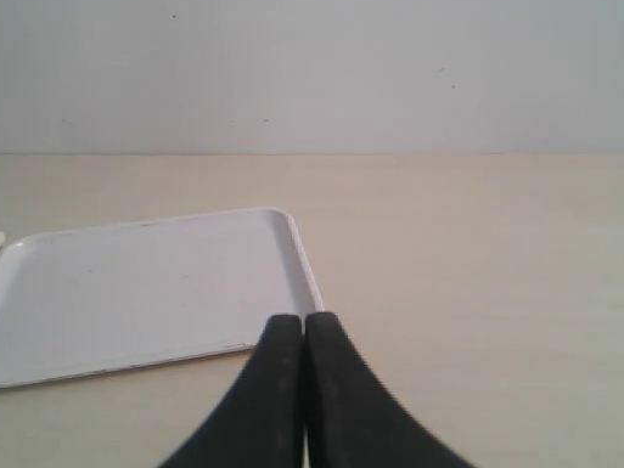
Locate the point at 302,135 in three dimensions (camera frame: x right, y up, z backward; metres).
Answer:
(-0.011, 0.116, -0.696)

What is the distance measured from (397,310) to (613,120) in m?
0.38

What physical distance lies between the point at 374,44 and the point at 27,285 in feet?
1.34

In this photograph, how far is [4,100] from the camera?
705mm

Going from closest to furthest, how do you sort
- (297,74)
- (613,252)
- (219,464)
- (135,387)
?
1. (219,464)
2. (135,387)
3. (613,252)
4. (297,74)

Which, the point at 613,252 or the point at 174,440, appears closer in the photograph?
the point at 174,440

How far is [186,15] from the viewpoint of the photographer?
24.68 inches

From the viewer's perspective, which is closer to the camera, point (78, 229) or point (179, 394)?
point (179, 394)

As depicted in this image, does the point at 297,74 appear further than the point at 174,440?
Yes

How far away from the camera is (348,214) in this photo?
577 mm

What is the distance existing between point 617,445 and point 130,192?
488 millimetres

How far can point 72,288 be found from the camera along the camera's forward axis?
0.48 metres

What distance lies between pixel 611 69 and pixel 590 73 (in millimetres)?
20

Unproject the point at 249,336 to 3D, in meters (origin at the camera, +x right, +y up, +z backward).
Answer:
(-0.044, -0.072, -0.431)

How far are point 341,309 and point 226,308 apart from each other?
8.6 cm

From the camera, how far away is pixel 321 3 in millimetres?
607

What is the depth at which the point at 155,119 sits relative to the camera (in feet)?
2.30

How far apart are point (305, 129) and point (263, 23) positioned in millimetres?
130

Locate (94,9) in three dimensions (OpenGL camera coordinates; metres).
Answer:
(-0.236, 0.244, -0.632)

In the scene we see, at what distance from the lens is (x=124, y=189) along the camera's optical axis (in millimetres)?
640

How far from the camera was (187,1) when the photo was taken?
0.62 meters

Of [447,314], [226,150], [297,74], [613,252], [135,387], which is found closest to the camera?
[135,387]

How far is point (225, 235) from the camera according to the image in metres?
0.54
